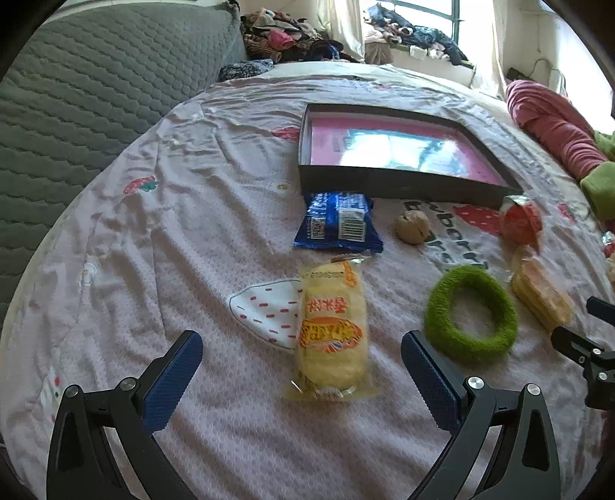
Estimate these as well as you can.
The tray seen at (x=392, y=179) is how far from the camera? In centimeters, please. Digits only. 22.9
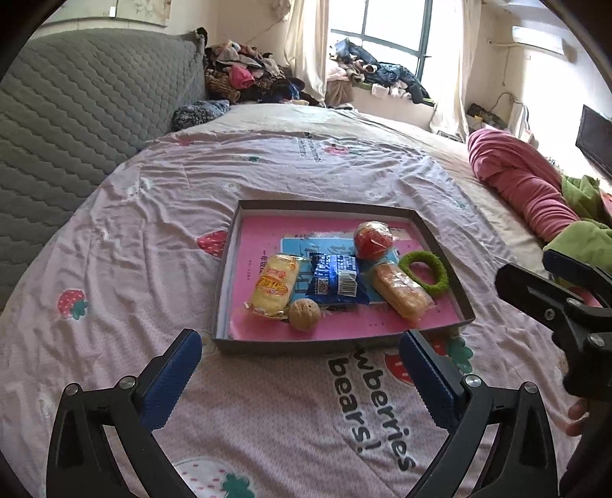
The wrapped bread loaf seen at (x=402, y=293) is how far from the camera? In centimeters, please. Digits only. 25.9
